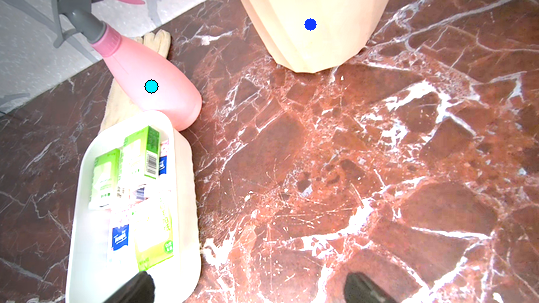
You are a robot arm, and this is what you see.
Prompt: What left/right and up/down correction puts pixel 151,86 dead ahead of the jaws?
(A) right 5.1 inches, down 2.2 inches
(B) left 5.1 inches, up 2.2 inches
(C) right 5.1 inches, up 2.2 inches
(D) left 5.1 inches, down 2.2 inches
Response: B

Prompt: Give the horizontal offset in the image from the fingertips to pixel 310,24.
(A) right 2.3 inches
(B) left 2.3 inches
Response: A

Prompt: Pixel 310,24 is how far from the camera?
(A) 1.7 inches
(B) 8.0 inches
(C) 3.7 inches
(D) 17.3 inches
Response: B

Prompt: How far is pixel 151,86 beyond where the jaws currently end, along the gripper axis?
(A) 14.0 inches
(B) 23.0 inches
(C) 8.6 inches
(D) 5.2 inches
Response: C

